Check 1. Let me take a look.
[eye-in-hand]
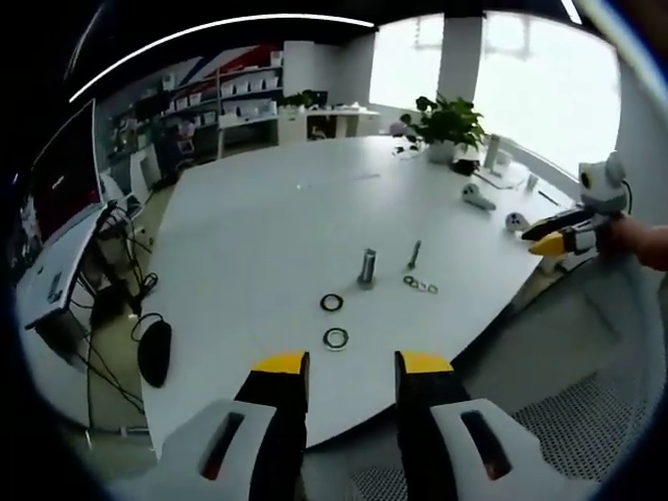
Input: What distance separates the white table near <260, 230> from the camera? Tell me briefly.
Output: Depth: 47.3 centimetres.
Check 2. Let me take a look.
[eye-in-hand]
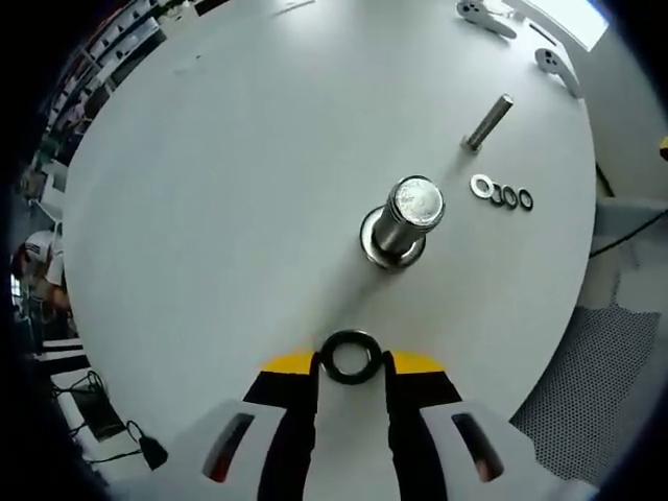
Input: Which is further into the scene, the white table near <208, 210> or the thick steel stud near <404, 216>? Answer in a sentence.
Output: The more distant is the white table.
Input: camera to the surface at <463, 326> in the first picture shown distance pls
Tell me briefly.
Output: 31.0 centimetres or so.
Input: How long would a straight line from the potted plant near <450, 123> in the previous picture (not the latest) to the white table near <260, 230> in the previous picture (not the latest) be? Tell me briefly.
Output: Somewhere around 92.0 centimetres.
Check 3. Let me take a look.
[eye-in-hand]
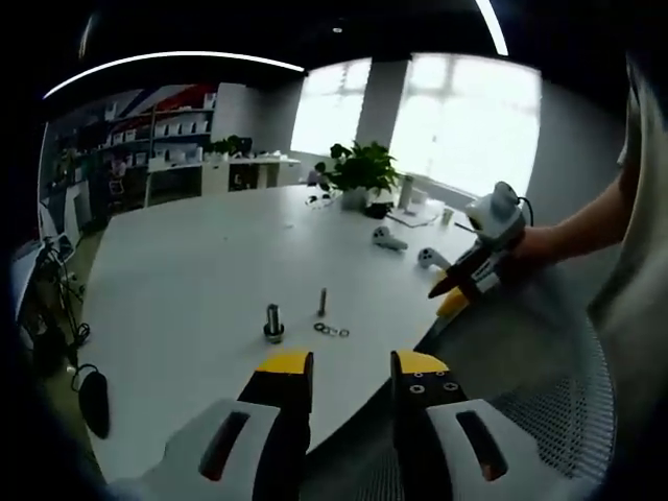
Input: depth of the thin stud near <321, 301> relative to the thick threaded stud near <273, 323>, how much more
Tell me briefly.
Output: 7.9 centimetres more distance.
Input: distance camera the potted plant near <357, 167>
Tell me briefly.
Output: Looks like 102.8 centimetres.
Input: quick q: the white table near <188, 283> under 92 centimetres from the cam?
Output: Yep.
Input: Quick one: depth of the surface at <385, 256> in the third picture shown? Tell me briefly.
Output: Approximately 70.2 centimetres.
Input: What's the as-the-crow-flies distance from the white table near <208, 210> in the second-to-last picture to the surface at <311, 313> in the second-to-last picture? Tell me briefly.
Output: approx 10.9 centimetres
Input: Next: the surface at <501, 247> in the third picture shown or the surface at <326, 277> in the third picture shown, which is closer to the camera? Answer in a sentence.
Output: The surface at <501, 247> in the third picture shown is the nearer one.
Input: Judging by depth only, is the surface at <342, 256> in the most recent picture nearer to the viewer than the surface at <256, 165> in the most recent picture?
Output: Yep.
